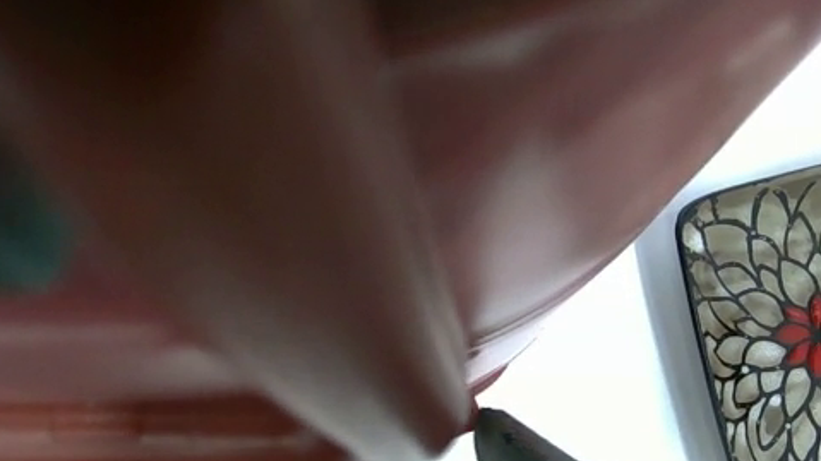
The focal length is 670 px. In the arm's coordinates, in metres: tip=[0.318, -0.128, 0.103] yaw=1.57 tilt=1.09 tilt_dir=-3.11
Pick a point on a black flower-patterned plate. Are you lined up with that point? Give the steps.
Black flower-patterned plate: at (787, 254)
Going straight down, the gripper lands at: (356, 440)
Offset right in the image ≈ 0.154 m
Offset up in the image ≈ 0.066 m
Image right, in the arm's axes = (cos(yaw), sin(yaw)) = (cos(1.57), sin(1.57)) = (0.001, 1.000)
Image up, in the arm's axes = (-sin(yaw), cos(yaw)) = (-1.000, 0.001)
Move = offset right × image right + offset up × image up = 0.154 × (0.001, 1.000) + 0.066 × (-1.000, 0.001) = (-0.066, 0.154) m
New position = tip + move = (0.318, -0.128) + (-0.066, 0.154) = (0.252, 0.026) m
Length of the move = √((-0.066)² + 0.154²) = 0.168 m
Lined up (within 0.02 m)? 0.168 ≥ 0.02, so no
